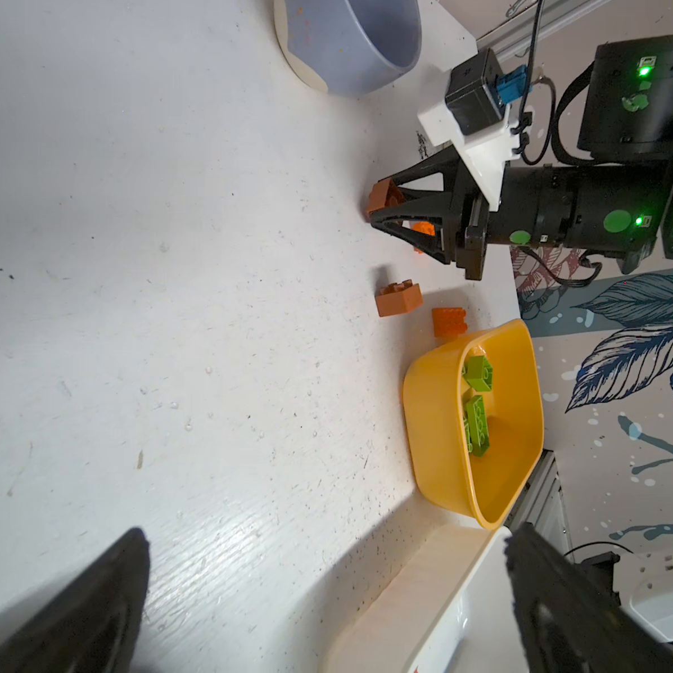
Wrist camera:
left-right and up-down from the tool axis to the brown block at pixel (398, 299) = Right 3 inches, then down 2 inches
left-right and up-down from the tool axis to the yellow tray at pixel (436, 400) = Right 4 inches, then down 5 inches
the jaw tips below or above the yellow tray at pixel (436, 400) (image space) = Below
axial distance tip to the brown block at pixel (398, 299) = 10 inches
